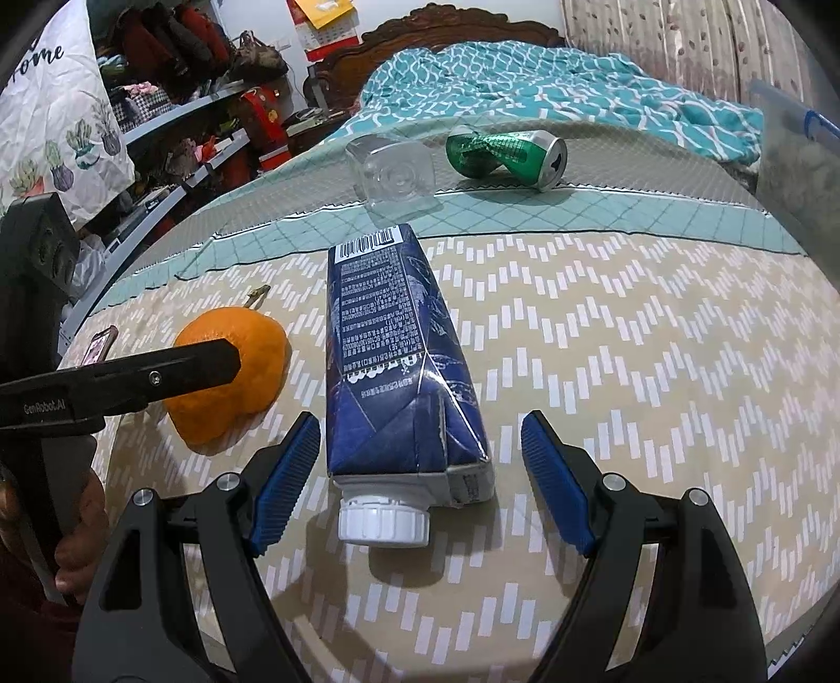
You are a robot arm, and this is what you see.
Edge to edge, how wide is the blue carton? Use a full sentence.
From the image, the width of the blue carton is estimated at 45 mm.

distance camera the teal blanket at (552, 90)
Use a full sentence.
Looking through the camera, the teal blanket is about 711 mm away.

Who is nearer to the camera, the crushed green can or the white cap? Use a full sentence.
Between the crushed green can and the white cap, the one that comes first in depth is the white cap.

how far apart the teal blanket and the white cap at (384, 523)
Use a full sentence.
Between the teal blanket and the white cap, the distance is 1106 mm.

